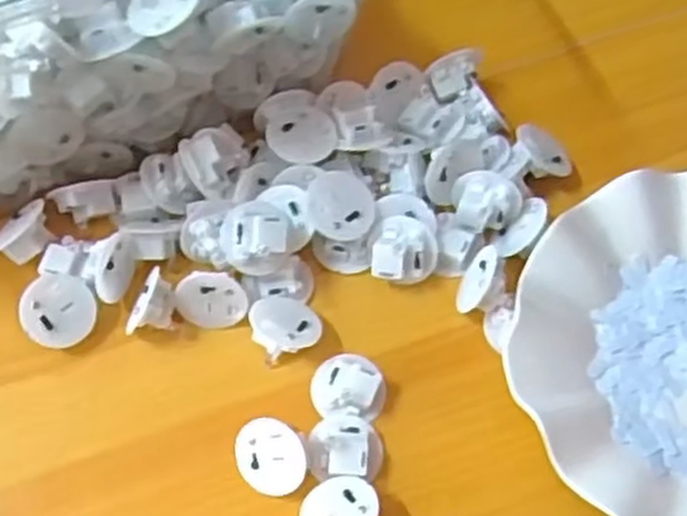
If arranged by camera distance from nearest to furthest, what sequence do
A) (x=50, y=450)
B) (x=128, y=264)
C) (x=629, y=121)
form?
1. (x=50, y=450)
2. (x=128, y=264)
3. (x=629, y=121)

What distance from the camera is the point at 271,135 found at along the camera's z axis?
409mm

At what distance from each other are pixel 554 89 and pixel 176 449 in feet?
0.896

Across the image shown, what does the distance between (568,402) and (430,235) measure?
97 mm

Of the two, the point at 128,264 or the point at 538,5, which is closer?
the point at 128,264

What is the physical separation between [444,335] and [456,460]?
59 millimetres

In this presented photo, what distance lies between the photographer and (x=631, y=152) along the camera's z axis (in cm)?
46.1

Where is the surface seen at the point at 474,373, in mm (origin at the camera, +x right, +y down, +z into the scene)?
(60, 53, 394)

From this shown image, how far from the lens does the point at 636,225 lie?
0.417 meters

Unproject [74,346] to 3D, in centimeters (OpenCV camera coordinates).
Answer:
(-12.4, 4.1, 38.4)

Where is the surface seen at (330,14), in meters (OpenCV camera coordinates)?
(-0.006, -0.106, 0.386)

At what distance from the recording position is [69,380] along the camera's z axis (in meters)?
0.377

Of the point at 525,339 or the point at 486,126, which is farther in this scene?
the point at 486,126

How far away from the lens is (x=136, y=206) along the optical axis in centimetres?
40.7

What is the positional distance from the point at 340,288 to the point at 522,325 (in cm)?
8.6

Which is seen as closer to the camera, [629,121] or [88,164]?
[88,164]

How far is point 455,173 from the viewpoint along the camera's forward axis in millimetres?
413

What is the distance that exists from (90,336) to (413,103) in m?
0.196

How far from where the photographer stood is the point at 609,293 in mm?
408

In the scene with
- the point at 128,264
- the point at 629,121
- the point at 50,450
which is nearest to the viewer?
the point at 50,450

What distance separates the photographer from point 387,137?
0.414 meters

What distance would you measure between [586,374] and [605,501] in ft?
0.201

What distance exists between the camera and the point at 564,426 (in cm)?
37.1
